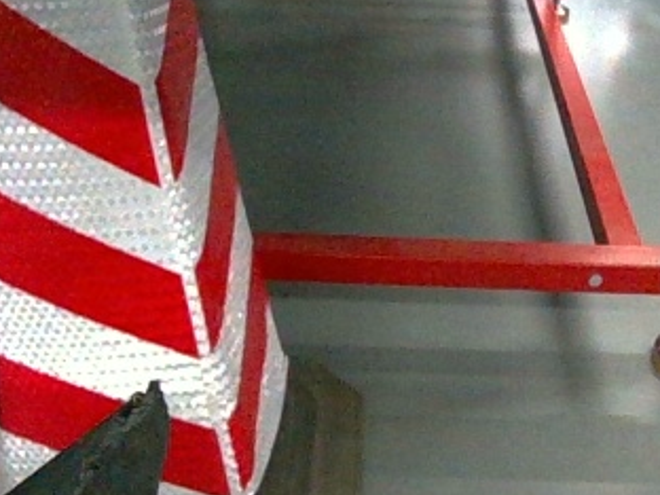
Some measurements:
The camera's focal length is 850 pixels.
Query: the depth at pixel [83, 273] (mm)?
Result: Around 579 millimeters.
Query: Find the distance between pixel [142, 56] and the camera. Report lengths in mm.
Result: Estimated at 517 millimeters.
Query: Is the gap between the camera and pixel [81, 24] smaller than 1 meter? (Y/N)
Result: Y.
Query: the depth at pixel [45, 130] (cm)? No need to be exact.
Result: It's about 54 centimeters away.
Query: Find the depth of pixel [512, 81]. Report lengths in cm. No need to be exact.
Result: It's about 166 centimeters away.
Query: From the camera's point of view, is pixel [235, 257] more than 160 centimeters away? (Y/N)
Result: N.
